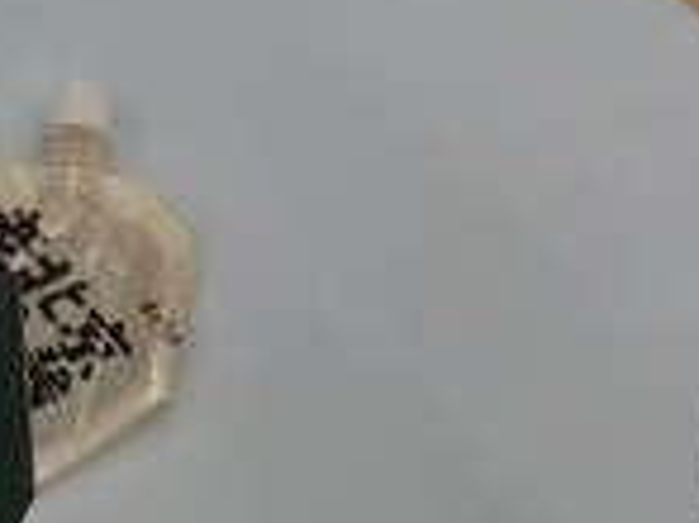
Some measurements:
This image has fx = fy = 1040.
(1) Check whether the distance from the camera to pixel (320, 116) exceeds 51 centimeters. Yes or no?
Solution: no
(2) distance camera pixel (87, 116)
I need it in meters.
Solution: 0.293 meters
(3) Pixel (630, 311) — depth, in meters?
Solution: 0.331 meters
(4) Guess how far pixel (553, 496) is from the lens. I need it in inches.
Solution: 11.4 inches
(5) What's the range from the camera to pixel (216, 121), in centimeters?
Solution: 32.8 centimeters
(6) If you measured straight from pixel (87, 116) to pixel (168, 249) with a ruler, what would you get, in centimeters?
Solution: 4.5 centimeters
